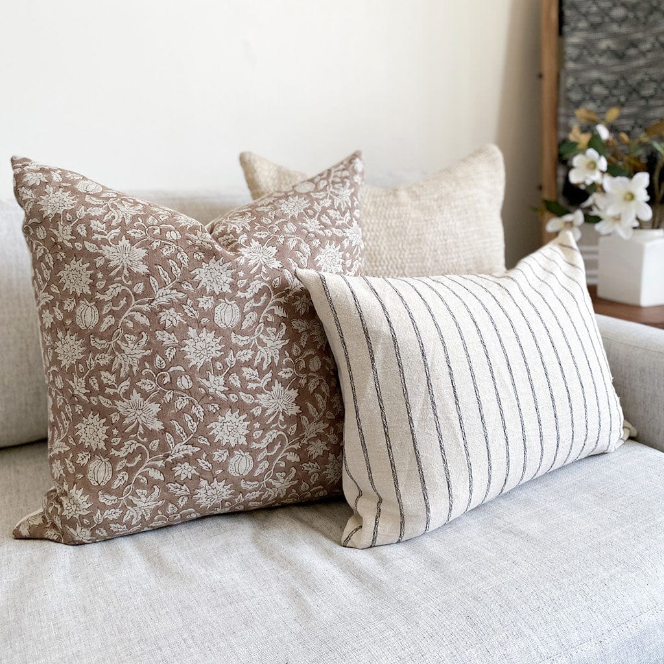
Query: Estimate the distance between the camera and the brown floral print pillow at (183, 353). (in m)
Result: 1.46 meters
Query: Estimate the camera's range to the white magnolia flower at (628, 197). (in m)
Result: 2.14 meters
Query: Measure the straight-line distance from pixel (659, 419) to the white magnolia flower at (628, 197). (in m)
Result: 0.57 meters
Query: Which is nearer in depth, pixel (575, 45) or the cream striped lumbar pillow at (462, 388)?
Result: the cream striped lumbar pillow at (462, 388)
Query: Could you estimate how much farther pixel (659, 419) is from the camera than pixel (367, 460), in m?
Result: 0.27 meters
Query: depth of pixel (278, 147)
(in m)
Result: 2.32 meters
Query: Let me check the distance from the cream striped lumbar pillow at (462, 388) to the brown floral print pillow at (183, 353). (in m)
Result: 0.39 meters
